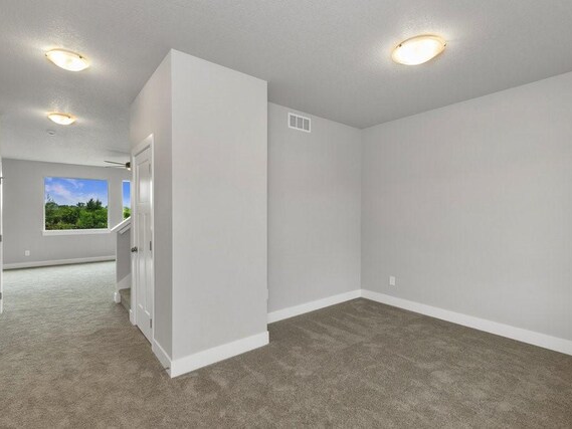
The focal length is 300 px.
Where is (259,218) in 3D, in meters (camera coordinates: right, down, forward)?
(-0.27, 0.04, 3.10)

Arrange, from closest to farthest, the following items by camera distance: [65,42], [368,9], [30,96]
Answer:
[368,9] < [65,42] < [30,96]

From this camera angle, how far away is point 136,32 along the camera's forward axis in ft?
7.52

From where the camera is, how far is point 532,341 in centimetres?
311

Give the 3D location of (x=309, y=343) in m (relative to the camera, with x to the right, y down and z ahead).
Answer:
(0.25, 1.36, 3.16)

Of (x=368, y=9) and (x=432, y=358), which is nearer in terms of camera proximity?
(x=368, y=9)

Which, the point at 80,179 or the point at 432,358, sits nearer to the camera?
the point at 432,358

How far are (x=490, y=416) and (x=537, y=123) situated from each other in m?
2.85

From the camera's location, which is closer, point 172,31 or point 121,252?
point 172,31

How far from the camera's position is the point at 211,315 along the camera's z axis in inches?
108

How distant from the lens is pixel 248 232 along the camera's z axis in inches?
119

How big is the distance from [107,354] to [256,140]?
2.56 meters

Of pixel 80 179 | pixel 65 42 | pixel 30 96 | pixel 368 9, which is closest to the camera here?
pixel 368 9

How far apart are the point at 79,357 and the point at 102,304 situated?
184 centimetres

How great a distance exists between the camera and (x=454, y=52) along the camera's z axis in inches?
101

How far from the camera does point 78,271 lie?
706 centimetres

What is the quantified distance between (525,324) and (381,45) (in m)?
3.20

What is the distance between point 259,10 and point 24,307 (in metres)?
5.10

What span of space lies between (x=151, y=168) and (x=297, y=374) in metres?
2.34

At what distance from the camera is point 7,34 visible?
2.33m

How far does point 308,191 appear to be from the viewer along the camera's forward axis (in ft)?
13.8

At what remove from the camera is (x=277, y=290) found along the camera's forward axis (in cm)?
387

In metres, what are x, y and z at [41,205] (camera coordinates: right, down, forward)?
(-6.33, -0.23, 7.81)
